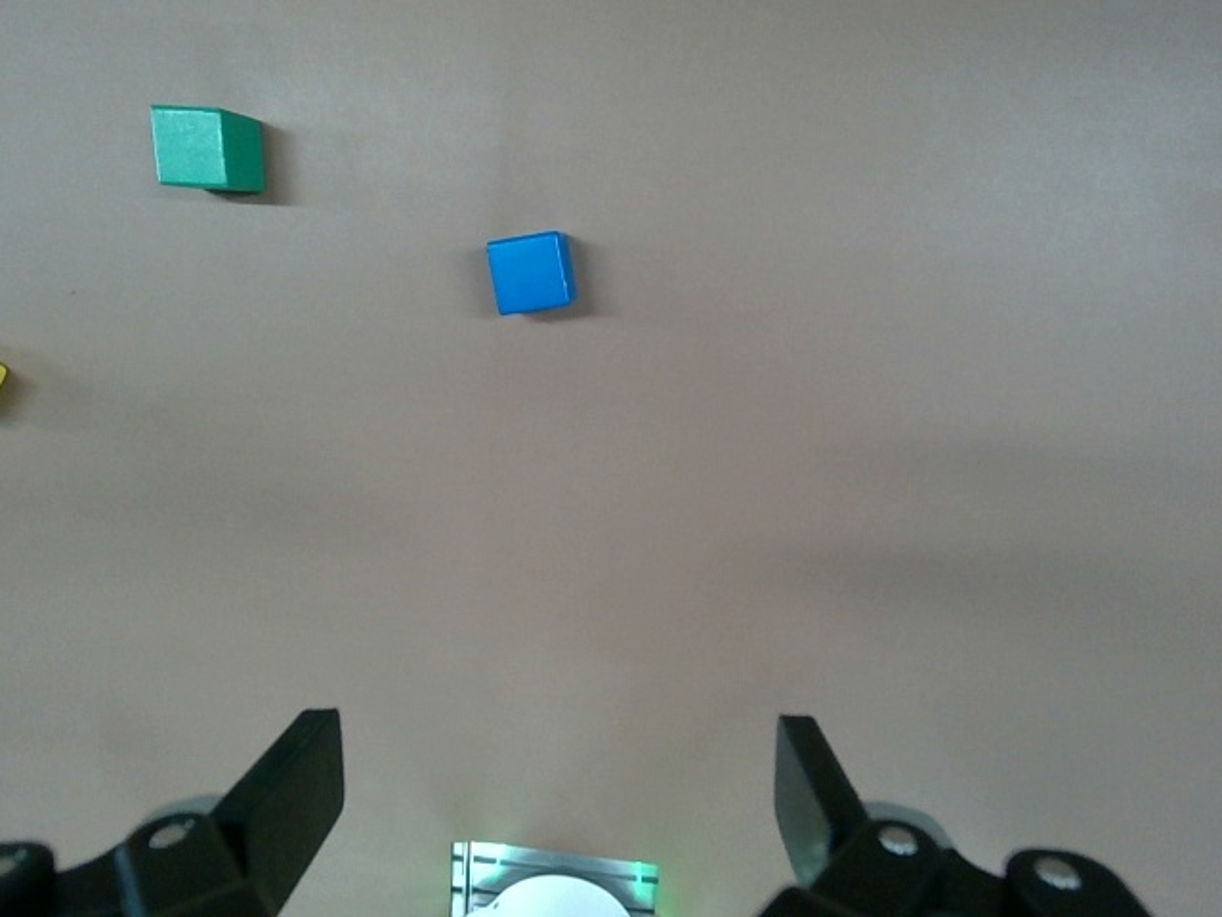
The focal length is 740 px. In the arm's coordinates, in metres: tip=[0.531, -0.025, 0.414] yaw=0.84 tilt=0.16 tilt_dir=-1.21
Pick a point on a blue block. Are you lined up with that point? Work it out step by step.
Blue block: pixel (531, 266)
Going straight down, the gripper lands at: (636, 401)
Gap right in the picture: about -0.069 m
Gap up in the picture: about 0.101 m
Picture right, in the arm's axes = (cos(yaw), sin(yaw)) = (cos(0.84), sin(0.84)) = (0.667, 0.745)
Picture up, in the arm's axes = (-sin(yaw), cos(yaw)) = (-0.745, 0.667)
Move = gap right * picture right + gap up * picture up = -0.069 * (0.667, 0.745) + 0.101 * (-0.745, 0.667) = (-0.121, 0.016) m
Target = tip + move = (0.531, -0.025) + (-0.121, 0.016) = (0.410, -0.009) m
Length of the move = sqrt((-0.121)^2 + 0.016^2) = 0.122 m
Lined up (within 0.02 m)? 0.122 >= 0.02, so no
